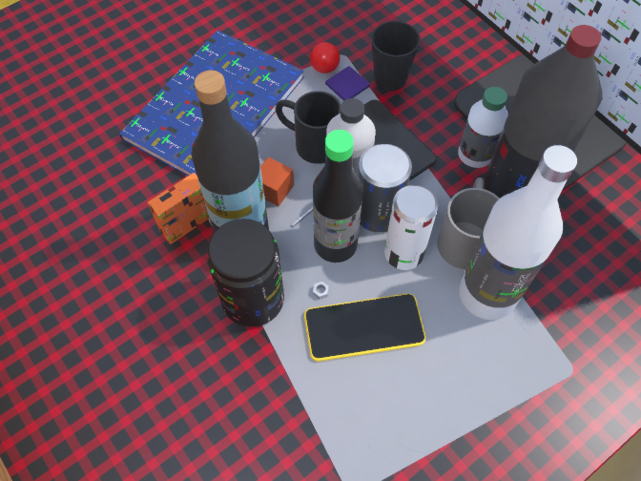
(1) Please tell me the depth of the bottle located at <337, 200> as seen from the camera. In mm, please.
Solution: 771mm or so.
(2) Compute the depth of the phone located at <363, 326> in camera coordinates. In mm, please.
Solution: 849mm or so.
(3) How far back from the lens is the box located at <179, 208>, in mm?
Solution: 867mm or so.
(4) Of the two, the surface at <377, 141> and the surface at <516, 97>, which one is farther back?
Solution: I'd go with the surface at <377, 141>.
